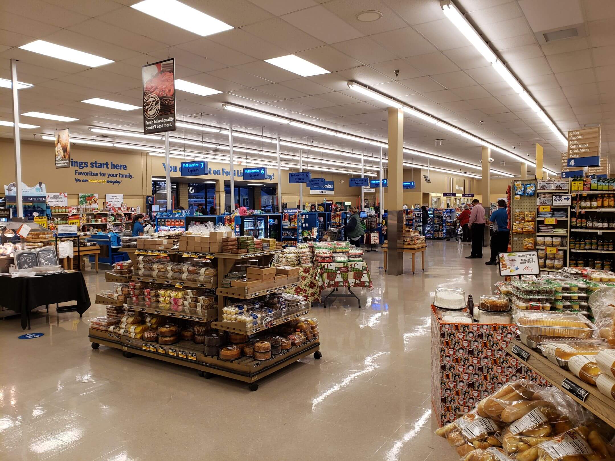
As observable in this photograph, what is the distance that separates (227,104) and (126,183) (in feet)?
29.7

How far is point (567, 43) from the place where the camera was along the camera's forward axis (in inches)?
254

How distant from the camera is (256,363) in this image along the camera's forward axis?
4059mm

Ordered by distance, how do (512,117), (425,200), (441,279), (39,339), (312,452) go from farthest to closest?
(425,200) → (512,117) → (441,279) → (39,339) → (312,452)

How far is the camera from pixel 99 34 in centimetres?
588

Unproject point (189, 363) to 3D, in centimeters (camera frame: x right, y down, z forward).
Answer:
(-122, 138, 441)

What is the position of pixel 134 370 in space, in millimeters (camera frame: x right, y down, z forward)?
(-1845, 1497, 4539)

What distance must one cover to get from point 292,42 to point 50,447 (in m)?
5.64

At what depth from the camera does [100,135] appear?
1391 cm

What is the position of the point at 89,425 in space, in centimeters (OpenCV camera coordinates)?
(-173, 154, 338)

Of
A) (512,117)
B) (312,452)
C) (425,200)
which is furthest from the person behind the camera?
(425,200)

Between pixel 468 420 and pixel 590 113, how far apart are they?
12.1 metres

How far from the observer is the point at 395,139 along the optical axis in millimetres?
10578

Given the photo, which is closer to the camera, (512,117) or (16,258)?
(16,258)

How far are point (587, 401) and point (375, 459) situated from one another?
194cm

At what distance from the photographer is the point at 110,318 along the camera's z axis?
17.5 feet

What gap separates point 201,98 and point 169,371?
6668 millimetres

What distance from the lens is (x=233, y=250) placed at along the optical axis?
434cm

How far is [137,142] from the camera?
15.3 metres

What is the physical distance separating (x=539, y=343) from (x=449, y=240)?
20.6 m

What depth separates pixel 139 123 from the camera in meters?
12.3

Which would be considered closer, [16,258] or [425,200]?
[16,258]

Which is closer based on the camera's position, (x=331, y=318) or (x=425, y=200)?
(x=331, y=318)
